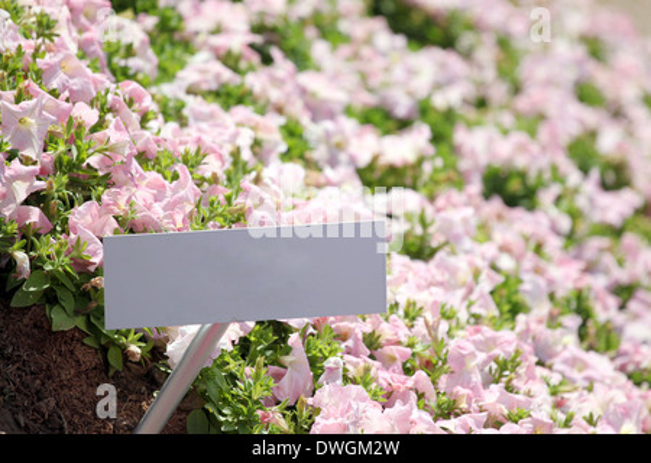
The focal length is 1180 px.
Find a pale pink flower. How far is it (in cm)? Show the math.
Location: (295, 374)
Edge pixels: (291, 402), (297, 333)
Apparent size = sqrt((297 - 291)^2 + (402 - 333)^2) = 69 px
True size: about 6.9 cm
Distance from the camera = focal length * true size / apparent size = 1180 * 6.9 / 69 = 118.0 cm
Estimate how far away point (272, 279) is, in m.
1.04
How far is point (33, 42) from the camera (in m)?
1.28
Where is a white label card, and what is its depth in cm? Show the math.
Location: (243, 274)
Edge pixels: (104, 282), (385, 265)
Apparent size = sqrt((385 - 104)^2 + (282 - 265)^2) = 282 px
True size: about 24.5 cm
Distance from the camera = focal length * true size / apparent size = 1180 * 24.5 / 282 = 102.5 cm
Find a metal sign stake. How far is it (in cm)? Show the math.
Location: (181, 378)
Edge pixels: (143, 433), (220, 323)
Apparent size = sqrt((220 - 143)^2 + (433 - 323)^2) = 134 px
True size: about 12.0 cm
Distance from the camera = focal length * true size / apparent size = 1180 * 12.0 / 134 = 105.7 cm
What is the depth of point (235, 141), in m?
1.42
